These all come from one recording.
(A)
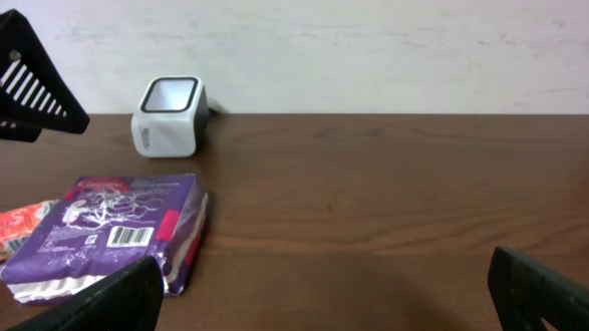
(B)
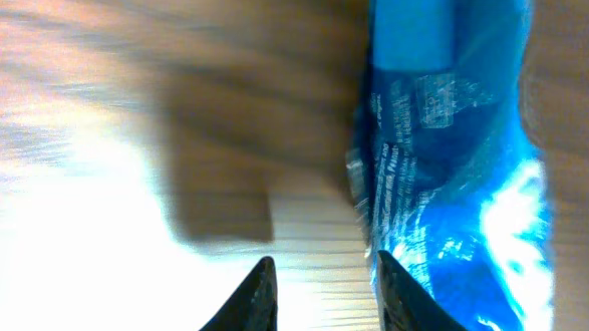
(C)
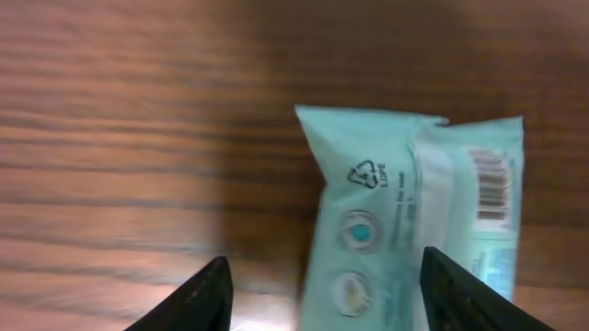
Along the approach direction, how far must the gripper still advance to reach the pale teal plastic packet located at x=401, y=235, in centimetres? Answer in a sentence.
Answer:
To be level with the pale teal plastic packet located at x=401, y=235, the gripper must still advance 2.0 cm.
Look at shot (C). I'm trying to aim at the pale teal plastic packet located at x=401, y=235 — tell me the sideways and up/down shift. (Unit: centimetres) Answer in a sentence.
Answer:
In its own frame, the gripper should go toward the pale teal plastic packet located at x=401, y=235 by 2.9 cm right and 0.2 cm up.
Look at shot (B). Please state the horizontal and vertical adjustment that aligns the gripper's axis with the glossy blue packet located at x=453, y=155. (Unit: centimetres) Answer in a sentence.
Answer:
The end effector points straight at the glossy blue packet located at x=453, y=155 after shifting 4.4 cm right and 2.9 cm up.
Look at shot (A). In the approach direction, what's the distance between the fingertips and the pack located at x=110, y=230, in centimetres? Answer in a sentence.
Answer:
Along the gripper's pointing direction, the pack located at x=110, y=230 lies ahead of the fingertips by 14.2 cm.
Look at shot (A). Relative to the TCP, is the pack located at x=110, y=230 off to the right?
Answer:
No
